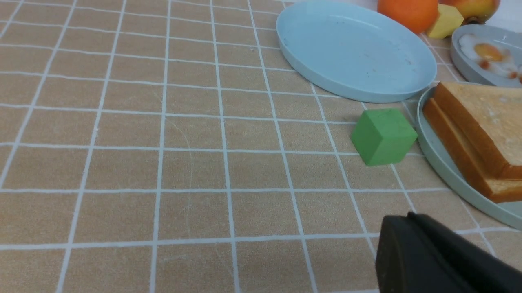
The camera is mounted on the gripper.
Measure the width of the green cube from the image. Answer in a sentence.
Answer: From the image, the width of the green cube is estimated at 1.8 in.
